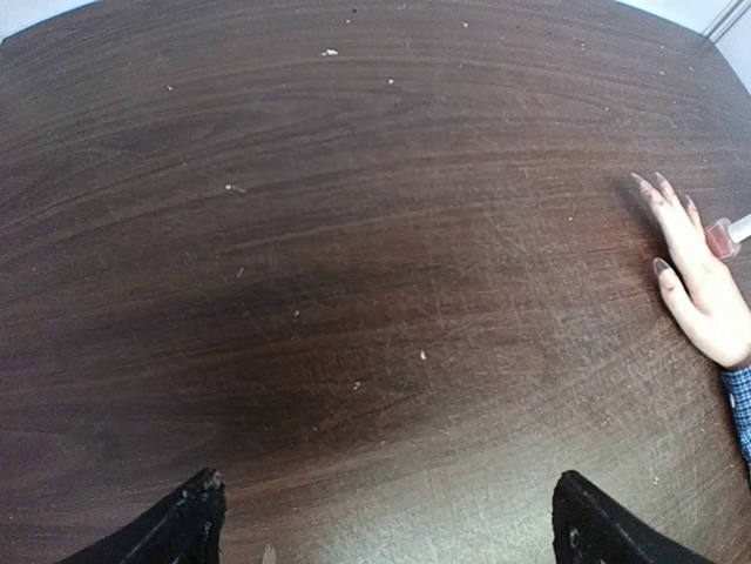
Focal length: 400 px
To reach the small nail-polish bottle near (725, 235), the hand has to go right.
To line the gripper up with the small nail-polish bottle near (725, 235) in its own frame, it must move 2.3 centimetres up.
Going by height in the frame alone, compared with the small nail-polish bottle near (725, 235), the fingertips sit lower.
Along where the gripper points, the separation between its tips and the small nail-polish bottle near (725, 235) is 21.5 centimetres.
